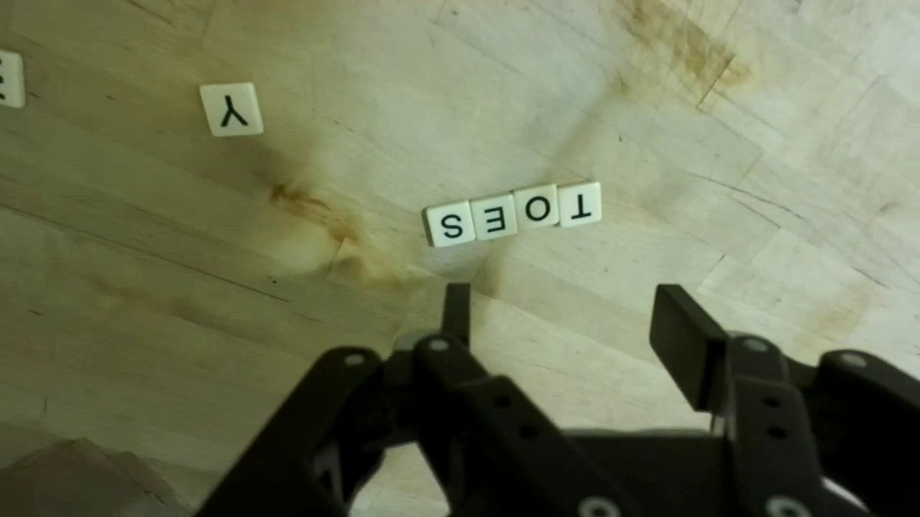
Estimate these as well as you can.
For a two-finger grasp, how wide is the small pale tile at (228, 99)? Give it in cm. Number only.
1.9
